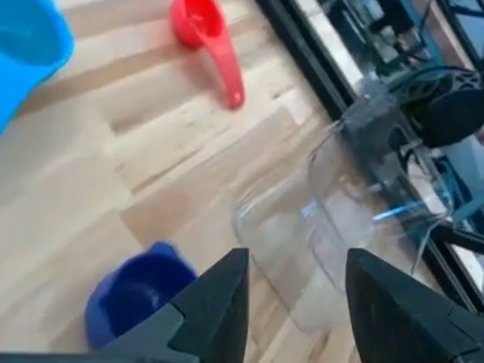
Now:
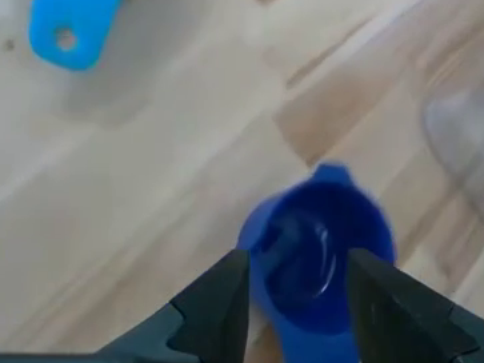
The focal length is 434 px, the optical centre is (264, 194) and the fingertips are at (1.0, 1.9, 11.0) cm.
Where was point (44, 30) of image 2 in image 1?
out of view
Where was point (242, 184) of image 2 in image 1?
[92, 261]
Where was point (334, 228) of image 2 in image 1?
[163, 293]
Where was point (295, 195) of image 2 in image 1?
[135, 264]
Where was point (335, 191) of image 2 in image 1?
[167, 263]
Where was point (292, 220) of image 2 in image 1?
[131, 286]
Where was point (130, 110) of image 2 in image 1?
[5, 198]
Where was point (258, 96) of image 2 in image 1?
[108, 198]
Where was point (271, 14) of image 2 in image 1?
[122, 141]
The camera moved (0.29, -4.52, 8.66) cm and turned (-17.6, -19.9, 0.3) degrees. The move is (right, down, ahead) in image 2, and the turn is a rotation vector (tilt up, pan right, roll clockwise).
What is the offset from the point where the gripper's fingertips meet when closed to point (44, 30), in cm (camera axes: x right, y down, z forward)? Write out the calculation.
Match in image 1: out of view, so can't triangulate
Estimated depth ≈ 18.5 cm
Right of the camera ≈ -9.5 cm
Down from the camera ≈ -7.1 cm
From the fingertips = (right, down, depth) - fingertips = (-9.5, -7.1, 18.5) - (1.0, 1.9, 11.0) = (-10.5, -9.0, 7.5) cm
Between the fingers? no
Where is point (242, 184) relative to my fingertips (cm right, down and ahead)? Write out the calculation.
Match in image 1: (92, 261)
Lens distortion: small
Without the rotation = (92, 261) rotated by (17.6, 19.9, -0.3) degrees = (252, 126)
Parallax in y = 126 - 184 = -58 px
Pixels from centre = 126 - 194 = -68 px
Depth = (focal length · move down - pixels from centre · move ahead) / parallax = (434 · (-4.52) - (-68) · 8.66) / (-58) = (-1961.68 - (-588.88)) / (-58) = -1372.8 / (-58) = 23.7 cm
Right of the camera = (x - centre x) · depth / focal length = (242 - 264) · 23.7 / 434 = -1.2 cm
Down from the camera = (y - centre y) · depth / focal length = (184 - 194) · 23.7 / 434 = -0.5 cm
From the fingertips = (right, down, depth) - fingertips = (-1.2, -0.5, 23.7) - (1.0, 1.9, 11.0) = (-2.2, -2.4, 12.7) cm
Between the fingers? no
